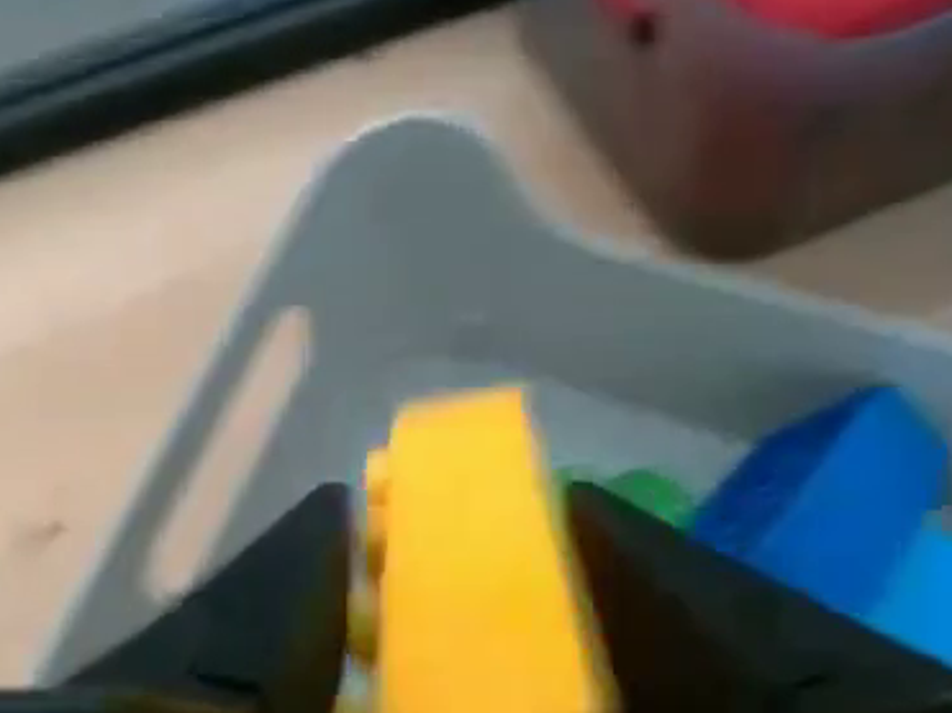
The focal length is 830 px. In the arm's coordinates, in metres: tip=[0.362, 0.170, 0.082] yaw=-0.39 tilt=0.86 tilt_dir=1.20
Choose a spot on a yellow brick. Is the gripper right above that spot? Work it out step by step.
Yellow brick: at (476, 588)
Where the gripper would land: (450, 509)
Error right in the image ≈ 0.001 m
Error up in the image ≈ -0.016 m
Image right, in the arm's axes = (cos(yaw), sin(yaw)) = (cos(-0.39), sin(-0.39)) = (0.925, -0.380)
Image up, in the arm's axes = (-sin(yaw), cos(yaw)) = (0.380, 0.925)
Move = error right × image right + error up × image up = 0.001 × (0.925, -0.380) + (-0.016) × (0.380, 0.925) = (-0.005, -0.015) m
Goal = tip + move = (0.362, 0.170) + (-0.005, -0.015) = (0.357, 0.155) m
Distance to move = √((-0.005)² + (-0.015)²) = 0.016 m
Lined up (within 0.02 m)? 0.016 < 0.02, so yes
